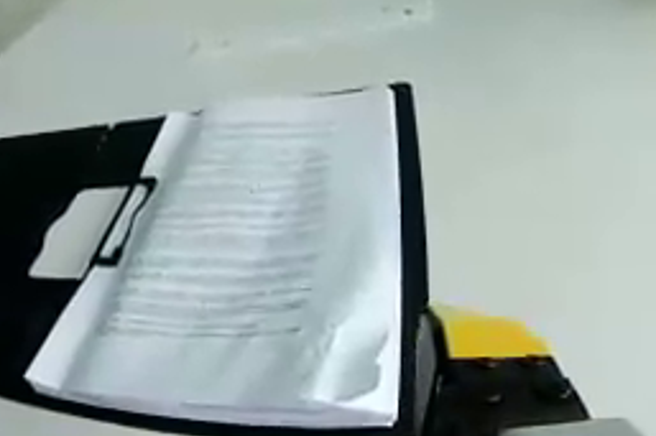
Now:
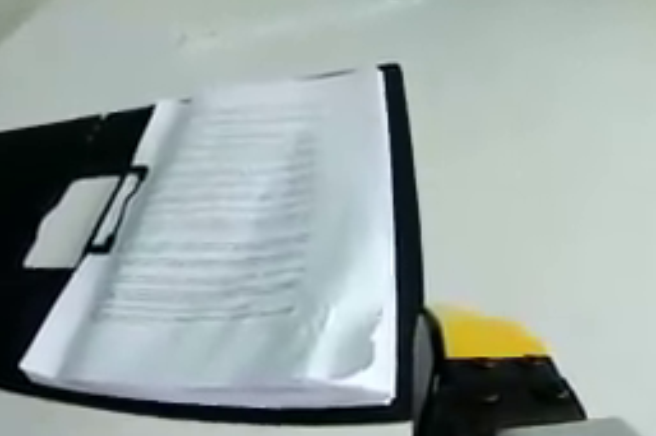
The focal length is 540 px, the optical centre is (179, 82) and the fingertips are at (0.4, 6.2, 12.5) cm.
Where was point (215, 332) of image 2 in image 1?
[222, 349]
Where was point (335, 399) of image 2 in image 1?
[340, 420]
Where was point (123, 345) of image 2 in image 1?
[130, 359]
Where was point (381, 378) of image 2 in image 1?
[386, 400]
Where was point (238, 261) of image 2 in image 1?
[246, 278]
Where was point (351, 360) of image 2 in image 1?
[356, 383]
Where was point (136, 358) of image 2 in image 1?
[142, 372]
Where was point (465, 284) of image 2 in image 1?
[469, 291]
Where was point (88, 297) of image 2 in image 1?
[94, 309]
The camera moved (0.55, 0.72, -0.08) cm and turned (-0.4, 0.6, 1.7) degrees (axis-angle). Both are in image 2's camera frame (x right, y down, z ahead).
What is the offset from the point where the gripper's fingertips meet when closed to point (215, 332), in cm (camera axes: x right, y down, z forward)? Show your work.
Match in image 1: (222, 349)
Lens distortion: too large to triangulate
Depth ≈ 27.0 cm
Right of the camera ≈ 2.0 cm
Down from the camera ≈ 13.6 cm
From the fingertips = (right, down, depth) − fingertips = (2.0, 13.6, 27.0) − (0.4, 6.2, 12.5) = (1.6, 7.4, 14.5) cm
Between the fingers? no
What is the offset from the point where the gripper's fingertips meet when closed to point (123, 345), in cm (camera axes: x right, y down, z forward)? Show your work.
Match in image 1: (130, 359)
Lens distortion: too large to triangulate
Depth ≈ 28.4 cm
Right of the camera ≈ -3.2 cm
Down from the camera ≈ 15.2 cm
From the fingertips = (right, down, depth) − fingertips = (-3.2, 15.2, 28.4) − (0.4, 6.2, 12.5) = (-3.6, 9.0, 15.9) cm
Between the fingers? no
